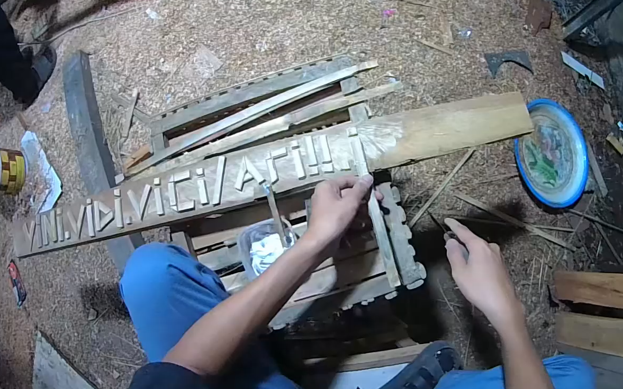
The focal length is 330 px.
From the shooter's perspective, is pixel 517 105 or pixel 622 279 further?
pixel 622 279

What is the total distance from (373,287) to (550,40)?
4.169ft

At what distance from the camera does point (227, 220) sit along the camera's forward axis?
21.99 inches

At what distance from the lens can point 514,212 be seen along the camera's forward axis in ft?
2.973

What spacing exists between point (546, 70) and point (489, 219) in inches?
26.14

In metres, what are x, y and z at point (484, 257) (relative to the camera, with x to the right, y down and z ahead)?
(0.210, 0.082, 0.358)

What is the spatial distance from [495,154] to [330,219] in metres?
0.765

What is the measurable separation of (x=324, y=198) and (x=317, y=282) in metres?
0.172

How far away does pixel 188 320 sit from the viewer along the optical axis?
13.97 inches

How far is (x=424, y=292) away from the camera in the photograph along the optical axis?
3.087 feet

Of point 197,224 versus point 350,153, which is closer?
point 350,153

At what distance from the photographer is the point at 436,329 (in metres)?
0.904

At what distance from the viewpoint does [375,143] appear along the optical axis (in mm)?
495

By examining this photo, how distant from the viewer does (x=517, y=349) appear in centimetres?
29.4

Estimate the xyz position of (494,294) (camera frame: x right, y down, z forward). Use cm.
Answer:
(20.9, 12.4, 32.8)

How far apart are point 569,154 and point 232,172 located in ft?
3.785

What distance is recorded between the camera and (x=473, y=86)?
0.957 meters

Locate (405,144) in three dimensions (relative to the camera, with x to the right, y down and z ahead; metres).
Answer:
(0.146, -0.078, 0.491)

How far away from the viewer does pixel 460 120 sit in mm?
481

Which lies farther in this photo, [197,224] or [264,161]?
[197,224]

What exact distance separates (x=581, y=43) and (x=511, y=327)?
1.544 metres
